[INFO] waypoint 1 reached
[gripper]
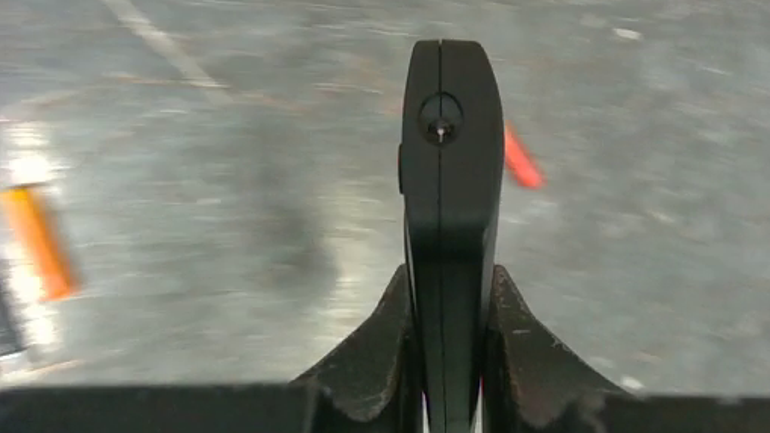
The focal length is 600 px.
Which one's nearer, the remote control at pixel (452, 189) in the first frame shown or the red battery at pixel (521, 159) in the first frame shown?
remote control
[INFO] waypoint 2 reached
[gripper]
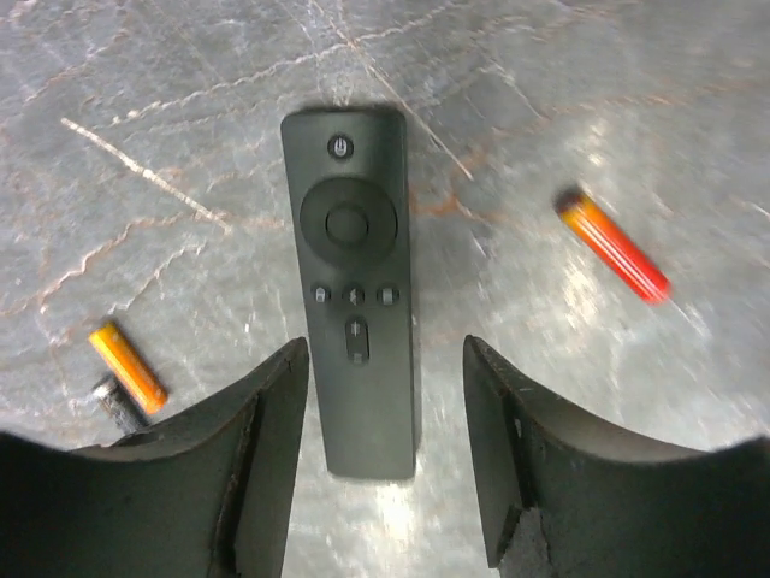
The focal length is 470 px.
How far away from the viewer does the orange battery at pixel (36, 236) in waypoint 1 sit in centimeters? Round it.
21
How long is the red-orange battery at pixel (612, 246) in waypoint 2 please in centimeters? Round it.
5
